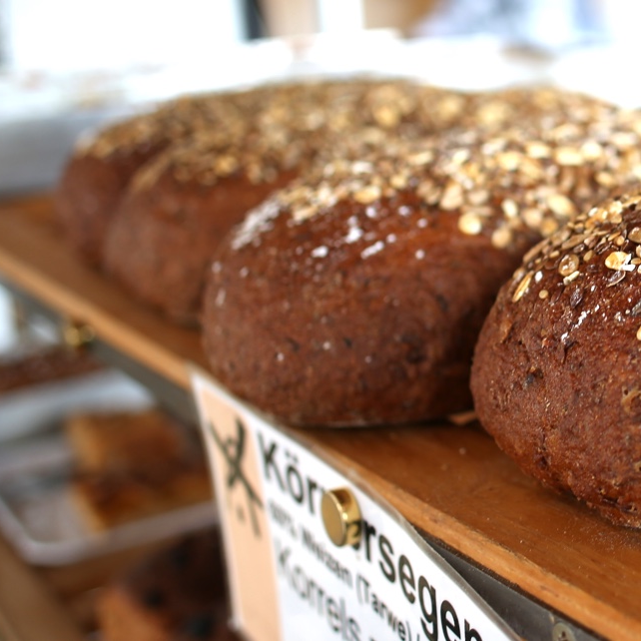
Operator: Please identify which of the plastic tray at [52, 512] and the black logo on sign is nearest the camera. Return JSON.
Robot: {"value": "black logo on sign"}
